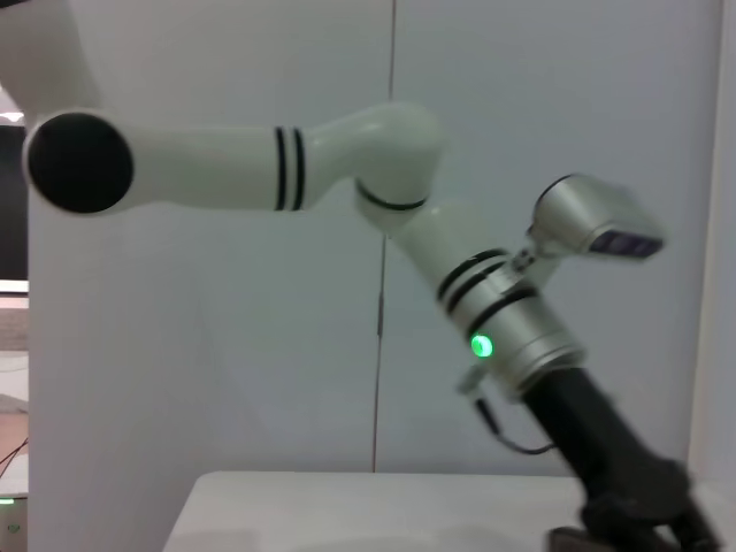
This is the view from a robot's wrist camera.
I need to know if the spot at pixel x=677, y=136 is closer than 200 centimeters to the camera. Yes or no? yes
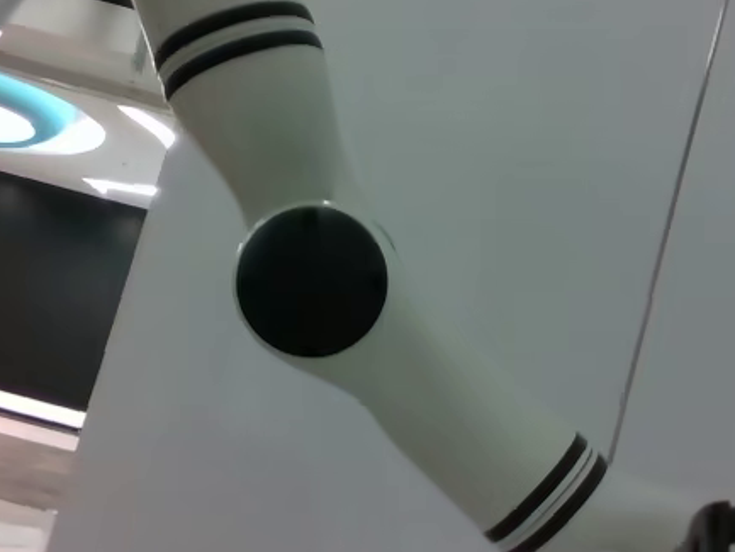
I need to know if the spot at pixel x=423, y=89 is closer than 30 centimeters to the camera. Yes or no? no
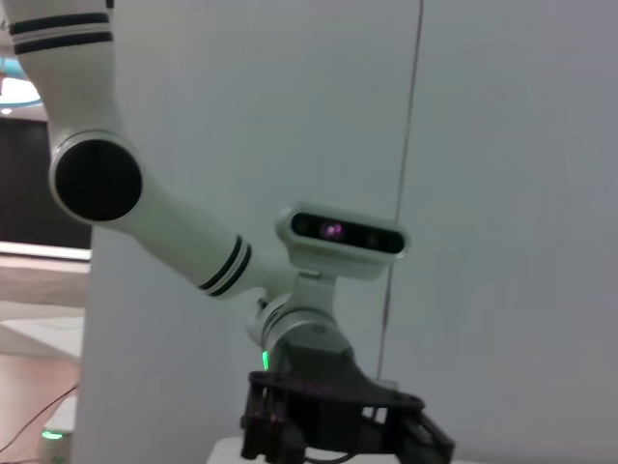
I need to know if the spot at pixel x=170, y=384 is closer than 100 centimeters to the camera. Yes or no? yes
